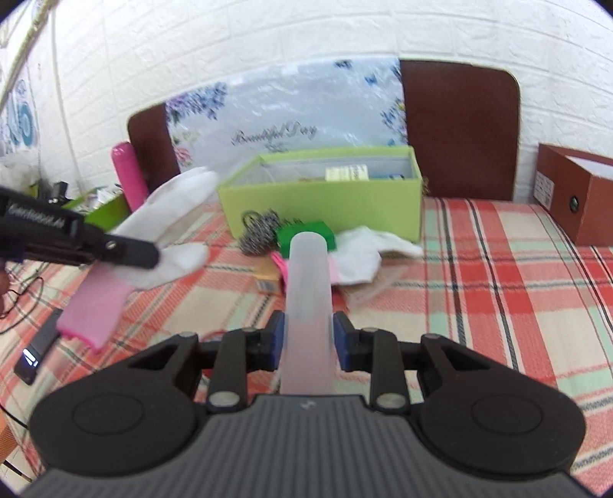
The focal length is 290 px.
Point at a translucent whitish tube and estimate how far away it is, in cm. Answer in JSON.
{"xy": [308, 283], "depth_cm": 14.9}
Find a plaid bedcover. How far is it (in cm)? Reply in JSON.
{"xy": [498, 268], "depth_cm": 29.0}
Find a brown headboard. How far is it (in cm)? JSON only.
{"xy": [459, 126], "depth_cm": 39.5}
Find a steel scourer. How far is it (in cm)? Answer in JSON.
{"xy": [260, 230], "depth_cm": 36.3}
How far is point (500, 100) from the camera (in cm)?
34.7
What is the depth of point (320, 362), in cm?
11.5
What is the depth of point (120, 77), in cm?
52.0
